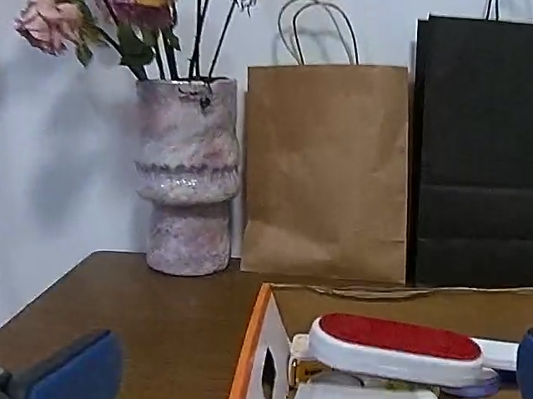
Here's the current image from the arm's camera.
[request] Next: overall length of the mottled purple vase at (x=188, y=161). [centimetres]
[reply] 24
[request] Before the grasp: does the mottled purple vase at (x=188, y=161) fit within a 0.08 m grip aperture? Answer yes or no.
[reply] no
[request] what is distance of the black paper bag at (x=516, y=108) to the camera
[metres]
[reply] 0.71
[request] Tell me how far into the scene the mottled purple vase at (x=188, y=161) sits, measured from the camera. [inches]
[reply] 28
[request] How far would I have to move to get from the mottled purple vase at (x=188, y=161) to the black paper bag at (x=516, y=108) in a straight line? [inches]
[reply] 15
